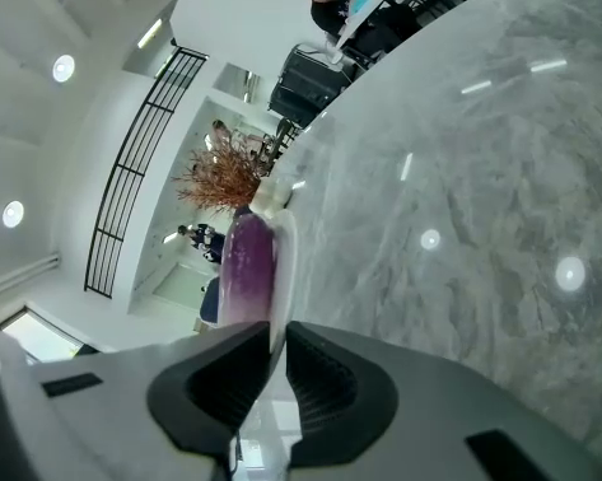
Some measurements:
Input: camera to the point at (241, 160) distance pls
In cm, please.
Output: 37.2cm.
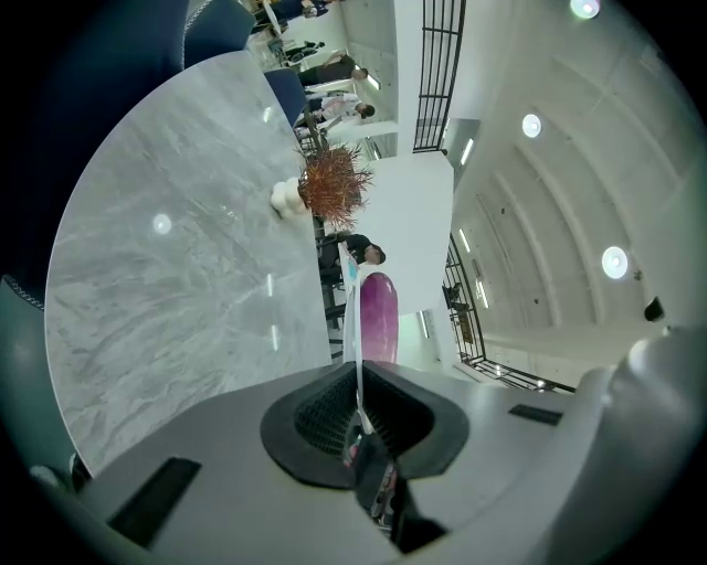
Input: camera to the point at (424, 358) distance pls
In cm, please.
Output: 491.0cm.
